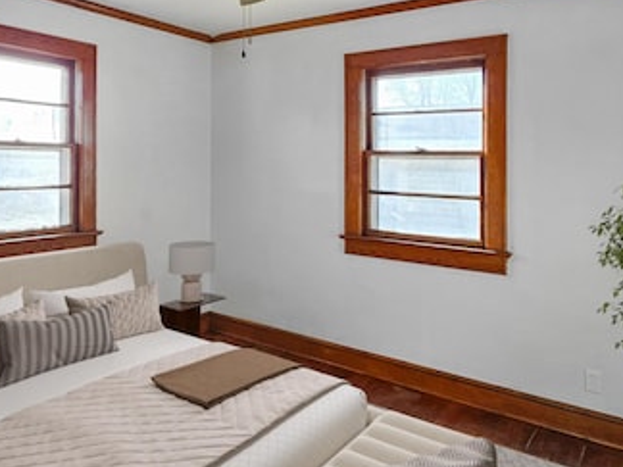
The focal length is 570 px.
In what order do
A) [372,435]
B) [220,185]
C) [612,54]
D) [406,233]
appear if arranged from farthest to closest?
[220,185], [406,233], [612,54], [372,435]

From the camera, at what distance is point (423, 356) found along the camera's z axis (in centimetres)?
420

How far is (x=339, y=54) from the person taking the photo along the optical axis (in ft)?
14.7

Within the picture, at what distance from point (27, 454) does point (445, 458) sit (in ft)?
5.00

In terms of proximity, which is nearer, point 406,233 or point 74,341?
point 74,341

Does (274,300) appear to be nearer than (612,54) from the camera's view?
No

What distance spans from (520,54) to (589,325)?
5.59 ft

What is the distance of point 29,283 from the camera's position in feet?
11.3

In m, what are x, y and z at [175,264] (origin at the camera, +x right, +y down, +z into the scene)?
(-1.05, 0.24, 4.29)

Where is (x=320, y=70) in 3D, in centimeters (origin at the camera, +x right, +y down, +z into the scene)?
(5, -128, 460)

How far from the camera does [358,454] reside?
241 cm

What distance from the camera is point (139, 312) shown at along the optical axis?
139 inches

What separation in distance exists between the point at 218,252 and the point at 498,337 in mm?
2557

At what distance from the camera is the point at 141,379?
273 centimetres

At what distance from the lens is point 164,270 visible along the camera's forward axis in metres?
4.80

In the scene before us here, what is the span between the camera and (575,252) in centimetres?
364

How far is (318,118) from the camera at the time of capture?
4.63 meters

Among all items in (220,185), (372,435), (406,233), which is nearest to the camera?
(372,435)

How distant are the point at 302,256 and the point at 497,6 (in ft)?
7.36

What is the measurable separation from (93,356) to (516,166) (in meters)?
2.82

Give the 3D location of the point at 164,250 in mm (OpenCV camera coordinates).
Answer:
(-1268, 150, 4792)

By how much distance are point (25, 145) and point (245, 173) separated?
6.15ft

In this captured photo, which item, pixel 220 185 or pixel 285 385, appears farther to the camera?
pixel 220 185
